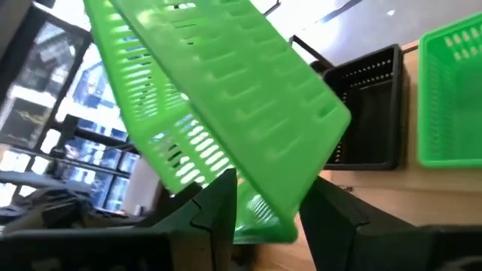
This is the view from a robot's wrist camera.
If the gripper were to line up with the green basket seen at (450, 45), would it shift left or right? Right
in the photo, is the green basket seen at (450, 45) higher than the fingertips Yes
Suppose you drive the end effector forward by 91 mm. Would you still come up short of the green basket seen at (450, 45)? Yes
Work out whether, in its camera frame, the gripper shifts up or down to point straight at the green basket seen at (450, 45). Up
